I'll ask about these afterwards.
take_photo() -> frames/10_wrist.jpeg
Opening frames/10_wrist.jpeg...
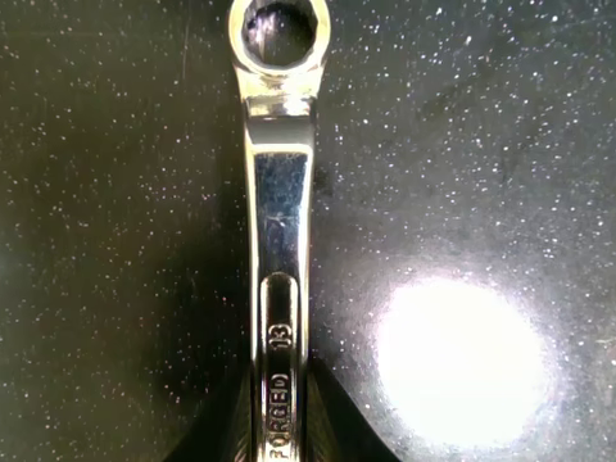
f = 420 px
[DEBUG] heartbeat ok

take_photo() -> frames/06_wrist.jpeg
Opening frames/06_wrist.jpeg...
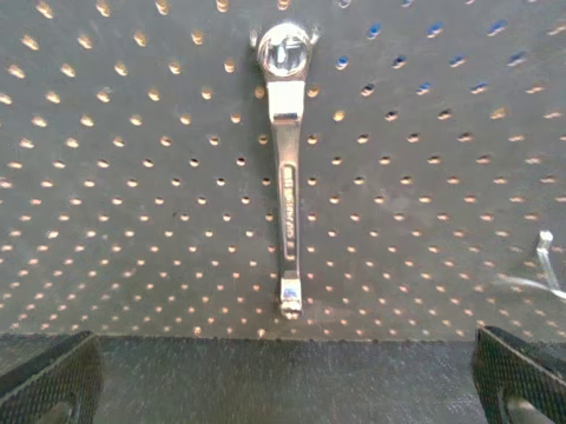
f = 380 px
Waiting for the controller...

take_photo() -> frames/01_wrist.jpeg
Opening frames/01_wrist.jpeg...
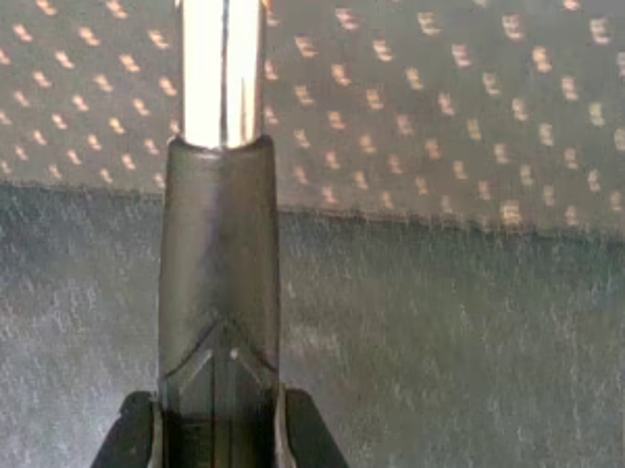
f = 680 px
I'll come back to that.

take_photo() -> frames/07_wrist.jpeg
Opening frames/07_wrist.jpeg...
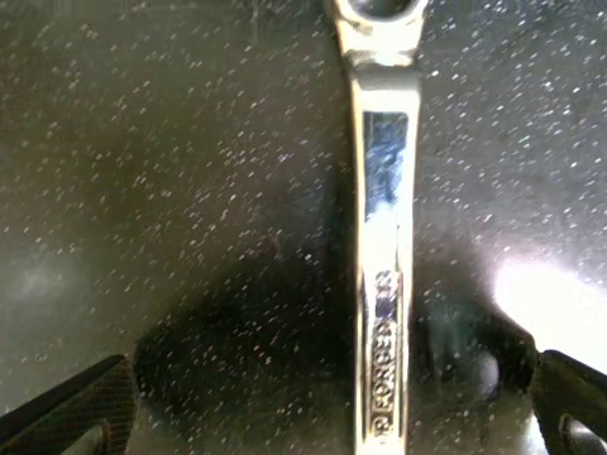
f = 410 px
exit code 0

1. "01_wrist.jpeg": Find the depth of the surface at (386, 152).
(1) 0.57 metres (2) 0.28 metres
2
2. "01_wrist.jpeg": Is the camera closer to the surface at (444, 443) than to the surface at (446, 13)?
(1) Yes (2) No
2
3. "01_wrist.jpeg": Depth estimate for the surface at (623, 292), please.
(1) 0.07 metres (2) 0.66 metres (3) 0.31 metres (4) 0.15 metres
3
